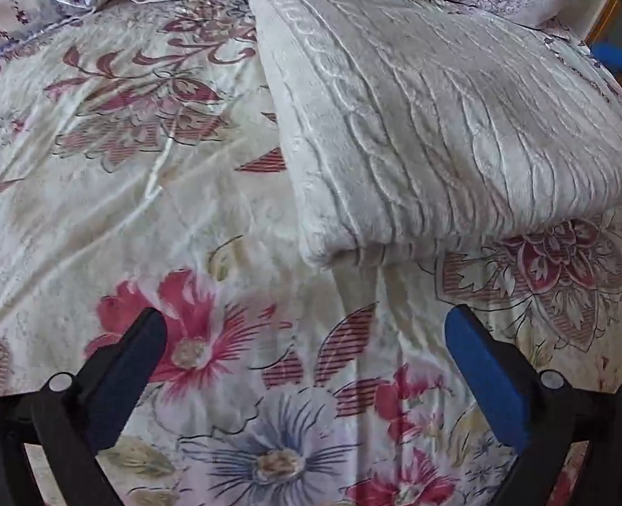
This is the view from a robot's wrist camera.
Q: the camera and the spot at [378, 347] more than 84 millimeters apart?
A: yep
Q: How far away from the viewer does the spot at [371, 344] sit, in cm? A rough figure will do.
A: 12
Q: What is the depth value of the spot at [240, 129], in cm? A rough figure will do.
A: 16
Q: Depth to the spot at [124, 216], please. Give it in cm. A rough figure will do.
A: 13
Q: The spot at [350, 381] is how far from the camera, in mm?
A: 116
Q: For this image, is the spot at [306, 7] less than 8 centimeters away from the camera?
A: nope
